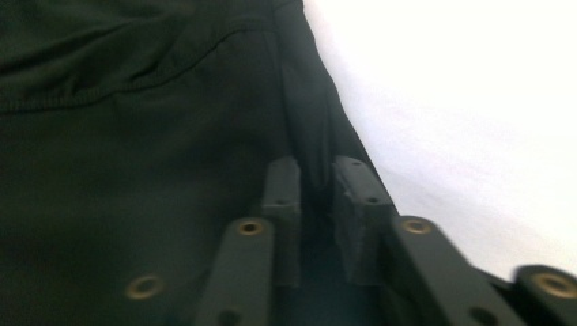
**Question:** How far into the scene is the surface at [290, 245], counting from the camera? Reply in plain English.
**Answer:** It's roughly 7.4 cm from the lens.

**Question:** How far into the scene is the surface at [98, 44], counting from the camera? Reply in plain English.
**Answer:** It's roughly 17.5 cm from the lens.

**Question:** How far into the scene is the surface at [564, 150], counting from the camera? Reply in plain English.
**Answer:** It's roughly 13.6 cm from the lens.

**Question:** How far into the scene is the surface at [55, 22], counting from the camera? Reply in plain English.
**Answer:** It's roughly 18.6 cm from the lens.

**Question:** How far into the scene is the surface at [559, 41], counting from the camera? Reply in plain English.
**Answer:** It's roughly 16.4 cm from the lens.

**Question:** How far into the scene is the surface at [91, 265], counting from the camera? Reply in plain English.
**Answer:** It's roughly 11.3 cm from the lens.

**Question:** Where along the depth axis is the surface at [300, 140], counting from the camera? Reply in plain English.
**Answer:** The depth is 12.4 cm.

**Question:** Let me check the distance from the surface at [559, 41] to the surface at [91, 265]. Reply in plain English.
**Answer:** Best guess: 25.6 cm.

